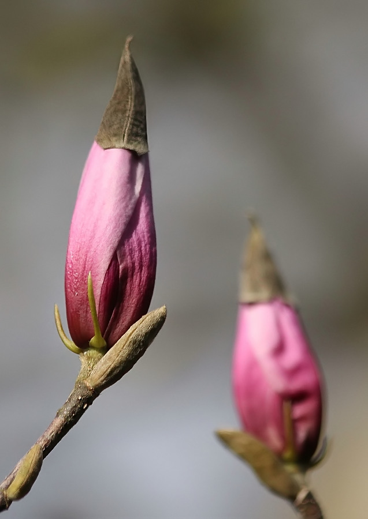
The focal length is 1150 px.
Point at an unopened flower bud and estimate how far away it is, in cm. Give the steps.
Location: (113, 225)
Opposite edges: (97, 347), (129, 38)
Span in the image = √((129 - 97)² + (347 - 38)²) = 311 px
Real span ≈ 7.8 cm
Distance from the camera = focal length × real span / span in the image = 1150 × 7.8 / 311 = 28.8 cm
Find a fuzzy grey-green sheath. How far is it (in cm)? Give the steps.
Location: (125, 110)
Opposite edges: (123, 148), (130, 36)
Span in the image = √((130 - 123)² + (148 - 36)²) = 112 px
Real span ≈ 2.8 cm
Distance from the camera = focal length × real span / span in the image = 1150 × 2.8 / 112 = 28.8 cm
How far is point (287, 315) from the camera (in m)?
0.266
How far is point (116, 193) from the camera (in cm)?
28.6
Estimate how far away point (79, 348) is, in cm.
28.9
